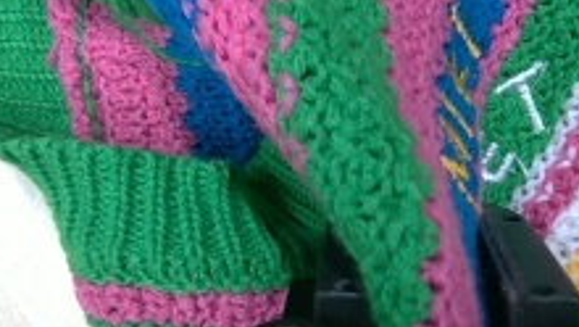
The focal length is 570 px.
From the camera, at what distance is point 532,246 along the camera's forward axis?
0.078 meters

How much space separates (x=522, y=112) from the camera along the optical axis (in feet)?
0.306

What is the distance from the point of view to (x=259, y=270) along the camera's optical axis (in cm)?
9.3

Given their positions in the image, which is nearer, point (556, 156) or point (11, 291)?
point (556, 156)

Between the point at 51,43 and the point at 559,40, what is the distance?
0.087m

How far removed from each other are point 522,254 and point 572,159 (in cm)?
2.4

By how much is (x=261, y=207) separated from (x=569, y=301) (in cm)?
5.1

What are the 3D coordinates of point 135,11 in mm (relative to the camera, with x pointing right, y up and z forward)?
(-25, 25, 102)

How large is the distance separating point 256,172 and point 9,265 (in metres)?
0.064

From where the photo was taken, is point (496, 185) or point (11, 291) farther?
point (11, 291)

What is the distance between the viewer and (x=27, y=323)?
0.409ft

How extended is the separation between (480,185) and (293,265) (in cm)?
3.4

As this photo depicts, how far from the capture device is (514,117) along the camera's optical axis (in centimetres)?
9.3

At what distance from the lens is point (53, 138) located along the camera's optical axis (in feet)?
0.334

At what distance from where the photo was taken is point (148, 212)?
0.095m

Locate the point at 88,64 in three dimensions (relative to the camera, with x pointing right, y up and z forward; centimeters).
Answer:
(-3.4, 1.7, 10.5)

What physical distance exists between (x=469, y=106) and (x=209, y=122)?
44 millimetres

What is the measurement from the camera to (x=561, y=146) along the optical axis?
0.299 feet

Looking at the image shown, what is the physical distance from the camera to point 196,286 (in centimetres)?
9.3

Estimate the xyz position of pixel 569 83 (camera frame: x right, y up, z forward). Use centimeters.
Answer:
(4.7, 1.4, 9.2)
